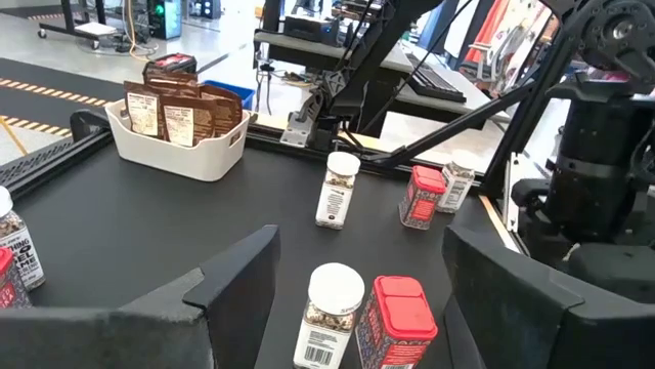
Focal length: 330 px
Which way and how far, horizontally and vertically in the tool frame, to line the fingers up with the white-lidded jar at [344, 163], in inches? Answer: 0.3 inches to the right / 2.7 inches down
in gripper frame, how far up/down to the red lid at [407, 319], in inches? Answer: 5.8 inches down
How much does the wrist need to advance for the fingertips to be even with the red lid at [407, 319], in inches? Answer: Around 5.2 inches
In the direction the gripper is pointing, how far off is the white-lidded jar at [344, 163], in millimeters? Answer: Around 347 millimeters
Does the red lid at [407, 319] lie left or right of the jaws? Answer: Right
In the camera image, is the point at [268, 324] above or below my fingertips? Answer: Below
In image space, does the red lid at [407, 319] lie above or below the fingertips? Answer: Below
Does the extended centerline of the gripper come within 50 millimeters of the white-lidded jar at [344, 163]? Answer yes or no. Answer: No
